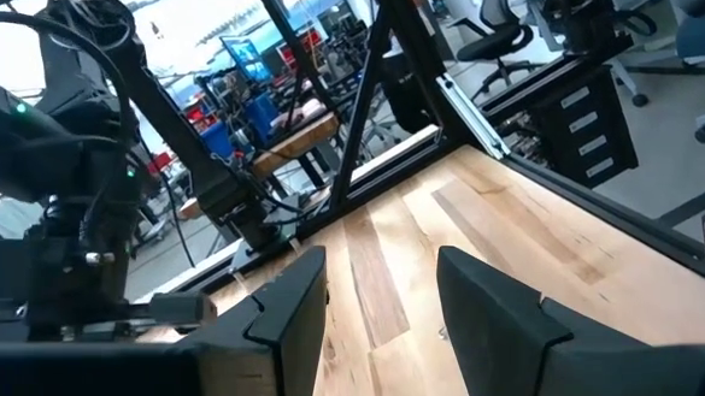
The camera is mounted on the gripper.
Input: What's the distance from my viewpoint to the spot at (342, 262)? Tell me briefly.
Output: The spot at (342, 262) has a depth from the camera of 20.1 in.
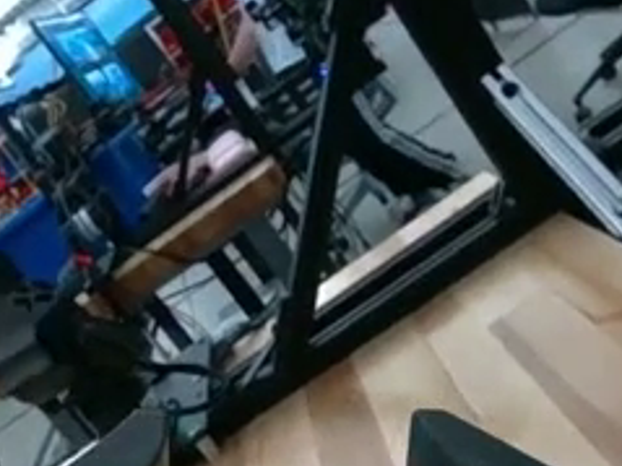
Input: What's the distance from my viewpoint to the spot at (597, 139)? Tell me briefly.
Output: The spot at (597, 139) has a depth from the camera of 25.2 in.
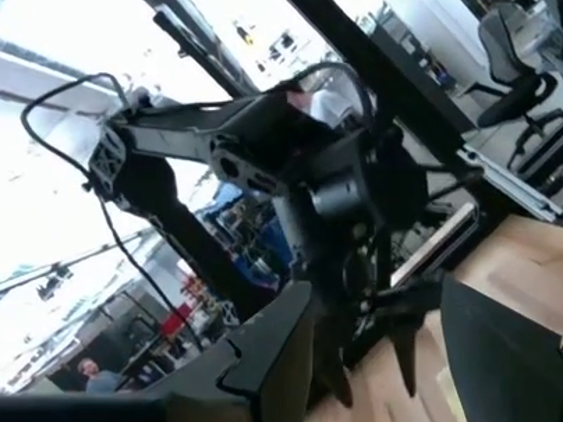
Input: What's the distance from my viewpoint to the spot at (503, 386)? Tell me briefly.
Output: The spot at (503, 386) has a depth from the camera of 2.7 in.
